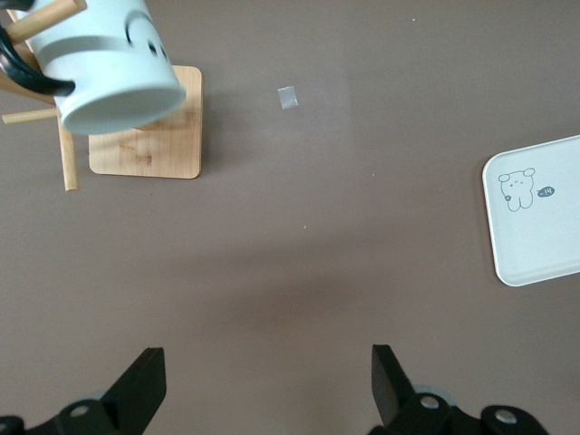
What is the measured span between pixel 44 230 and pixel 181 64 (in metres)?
0.323

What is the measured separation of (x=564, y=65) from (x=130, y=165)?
0.666 metres

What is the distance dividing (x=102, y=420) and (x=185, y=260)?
1.500 feet

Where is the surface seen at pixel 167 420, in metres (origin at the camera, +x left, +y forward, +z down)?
(0.208, 0.576, 0.328)

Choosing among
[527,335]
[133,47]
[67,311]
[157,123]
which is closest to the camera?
[133,47]

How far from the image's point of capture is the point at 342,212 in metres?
0.542

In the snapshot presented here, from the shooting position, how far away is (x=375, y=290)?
0.561 metres

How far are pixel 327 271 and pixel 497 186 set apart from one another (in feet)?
0.979

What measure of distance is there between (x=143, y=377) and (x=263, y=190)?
1.368 ft

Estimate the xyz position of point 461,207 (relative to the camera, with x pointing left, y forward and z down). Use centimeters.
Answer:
(-26.5, 54.9, -2.3)

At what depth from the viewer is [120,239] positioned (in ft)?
1.748

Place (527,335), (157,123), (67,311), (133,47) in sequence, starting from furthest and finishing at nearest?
(527,335)
(67,311)
(157,123)
(133,47)

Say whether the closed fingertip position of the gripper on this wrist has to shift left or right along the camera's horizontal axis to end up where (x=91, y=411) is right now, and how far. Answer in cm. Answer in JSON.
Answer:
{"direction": "left", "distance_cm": 4.9}

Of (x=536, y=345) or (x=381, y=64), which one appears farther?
(x=536, y=345)

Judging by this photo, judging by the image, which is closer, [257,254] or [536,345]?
[257,254]

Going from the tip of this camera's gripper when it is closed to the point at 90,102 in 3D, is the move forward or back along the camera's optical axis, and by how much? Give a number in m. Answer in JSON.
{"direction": "forward", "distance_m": 0.060}

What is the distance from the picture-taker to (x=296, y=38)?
505 mm

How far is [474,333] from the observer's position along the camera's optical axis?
57.8cm

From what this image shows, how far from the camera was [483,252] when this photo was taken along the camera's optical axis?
56.0 cm

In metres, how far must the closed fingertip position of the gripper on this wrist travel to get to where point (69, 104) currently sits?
0.199

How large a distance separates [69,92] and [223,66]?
12.76 inches

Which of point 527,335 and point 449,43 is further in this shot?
point 527,335

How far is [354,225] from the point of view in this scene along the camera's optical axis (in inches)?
21.47

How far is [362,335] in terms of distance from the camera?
57.0 centimetres

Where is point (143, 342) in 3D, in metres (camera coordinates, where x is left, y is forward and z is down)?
(0.238, 0.556, 0.192)

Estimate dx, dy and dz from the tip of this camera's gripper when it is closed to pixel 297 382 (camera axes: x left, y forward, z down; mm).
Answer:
(-18, 412, 204)

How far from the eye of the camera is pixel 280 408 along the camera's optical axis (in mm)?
581
